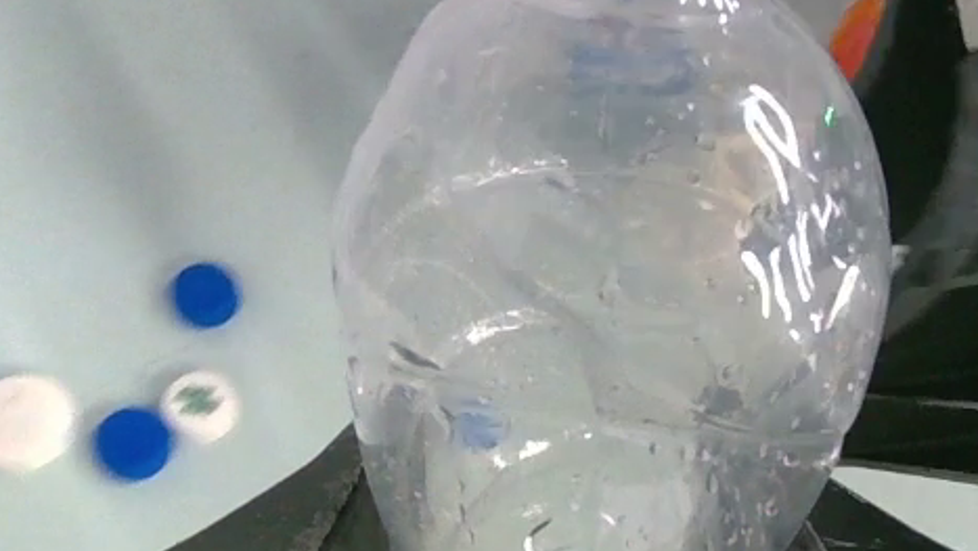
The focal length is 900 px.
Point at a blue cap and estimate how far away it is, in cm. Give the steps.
Location: (130, 441)
Opposite edges: (117, 410), (150, 476)
Span in pixels = √((150 - 117)² + (476 - 410)²) = 74 px
Actual span ≈ 3.2 cm
Depth = focal length × actual span / span in pixels = 900 × 3.2 / 74 = 38.9 cm
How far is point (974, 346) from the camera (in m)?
0.20
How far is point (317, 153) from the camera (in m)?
0.48
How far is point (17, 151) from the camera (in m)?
0.45
